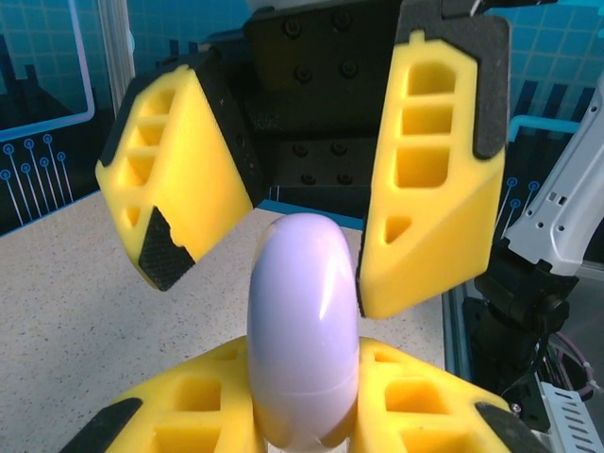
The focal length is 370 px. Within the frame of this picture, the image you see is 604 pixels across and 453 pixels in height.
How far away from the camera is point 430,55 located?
0.275 feet

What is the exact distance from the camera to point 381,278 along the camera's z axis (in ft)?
0.227

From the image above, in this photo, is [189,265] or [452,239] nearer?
[452,239]

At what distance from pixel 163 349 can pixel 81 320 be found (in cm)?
12.1

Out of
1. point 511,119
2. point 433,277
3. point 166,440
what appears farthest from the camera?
point 511,119

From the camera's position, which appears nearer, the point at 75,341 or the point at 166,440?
the point at 166,440

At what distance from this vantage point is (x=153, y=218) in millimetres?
93

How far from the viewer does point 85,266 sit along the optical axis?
21.62 inches

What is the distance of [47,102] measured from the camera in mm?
656

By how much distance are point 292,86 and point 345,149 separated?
3.0cm

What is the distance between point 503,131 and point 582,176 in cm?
34.7

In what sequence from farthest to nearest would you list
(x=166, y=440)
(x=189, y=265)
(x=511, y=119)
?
(x=511, y=119) → (x=189, y=265) → (x=166, y=440)

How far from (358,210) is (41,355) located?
22.81 inches

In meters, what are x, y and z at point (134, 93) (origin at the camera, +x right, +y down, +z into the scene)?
(-0.052, -0.041, 0.114)

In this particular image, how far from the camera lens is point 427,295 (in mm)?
81

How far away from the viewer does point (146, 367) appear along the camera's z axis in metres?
0.402

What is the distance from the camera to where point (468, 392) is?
0.064 m

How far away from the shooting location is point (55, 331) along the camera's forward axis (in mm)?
434

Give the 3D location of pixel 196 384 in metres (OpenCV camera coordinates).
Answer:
(-0.020, 0.030, 0.069)

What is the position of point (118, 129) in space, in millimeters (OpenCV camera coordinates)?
(-55, -29, 110)

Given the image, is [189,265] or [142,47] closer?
[189,265]

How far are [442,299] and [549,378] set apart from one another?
162 mm

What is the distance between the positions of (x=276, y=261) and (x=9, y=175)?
74.9cm
